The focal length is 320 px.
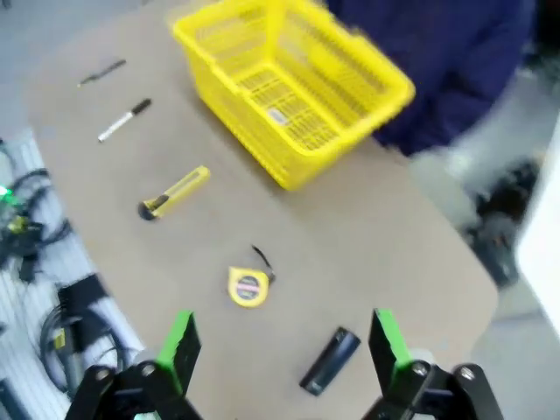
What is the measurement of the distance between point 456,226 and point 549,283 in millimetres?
1138

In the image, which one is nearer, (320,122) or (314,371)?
(314,371)

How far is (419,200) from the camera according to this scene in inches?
24.18

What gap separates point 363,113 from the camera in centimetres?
56.5

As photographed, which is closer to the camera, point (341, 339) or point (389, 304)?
point (341, 339)

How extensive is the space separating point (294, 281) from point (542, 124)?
330.2 centimetres

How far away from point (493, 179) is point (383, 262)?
192.5 cm

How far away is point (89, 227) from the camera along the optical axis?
1.640 ft

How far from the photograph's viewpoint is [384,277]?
54.5 cm

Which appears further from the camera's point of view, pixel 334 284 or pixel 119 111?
pixel 119 111

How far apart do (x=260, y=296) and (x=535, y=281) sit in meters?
0.70

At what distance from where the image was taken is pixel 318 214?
56.9cm

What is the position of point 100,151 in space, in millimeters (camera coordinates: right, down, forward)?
(-356, -130, 551)

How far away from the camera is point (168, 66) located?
0.64 m

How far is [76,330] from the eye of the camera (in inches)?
21.36

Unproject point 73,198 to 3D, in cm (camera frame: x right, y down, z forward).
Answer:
(-39.1, -3.6, 51.2)

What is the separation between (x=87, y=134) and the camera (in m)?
0.56
